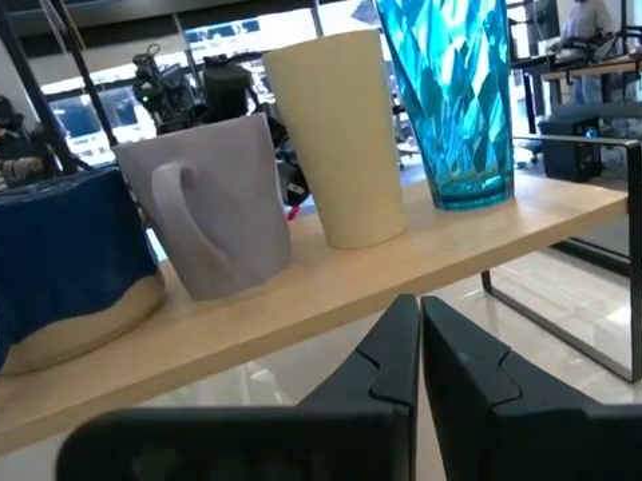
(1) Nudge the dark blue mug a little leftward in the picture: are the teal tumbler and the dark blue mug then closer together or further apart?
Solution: Further apart.
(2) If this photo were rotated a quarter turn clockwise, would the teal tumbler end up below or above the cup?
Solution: Below.
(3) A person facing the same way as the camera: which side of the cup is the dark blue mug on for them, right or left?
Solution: Left.
